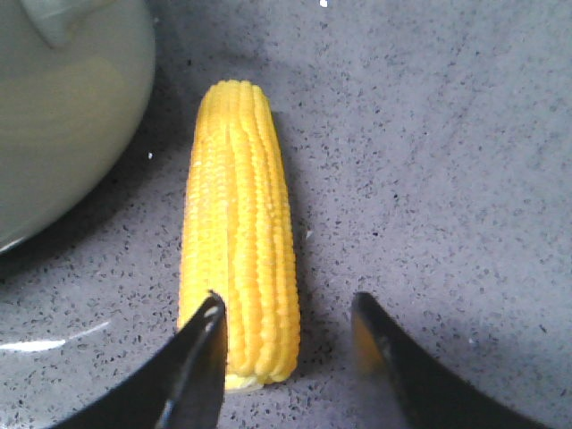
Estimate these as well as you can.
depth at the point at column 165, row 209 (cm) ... 24.0
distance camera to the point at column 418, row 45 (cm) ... 29.8
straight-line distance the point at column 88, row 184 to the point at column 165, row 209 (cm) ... 4.1
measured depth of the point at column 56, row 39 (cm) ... 16.3
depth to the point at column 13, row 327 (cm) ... 21.1
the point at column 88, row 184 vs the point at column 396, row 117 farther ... point at column 396, row 117
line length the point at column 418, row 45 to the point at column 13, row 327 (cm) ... 28.9
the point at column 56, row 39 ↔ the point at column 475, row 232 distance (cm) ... 21.2
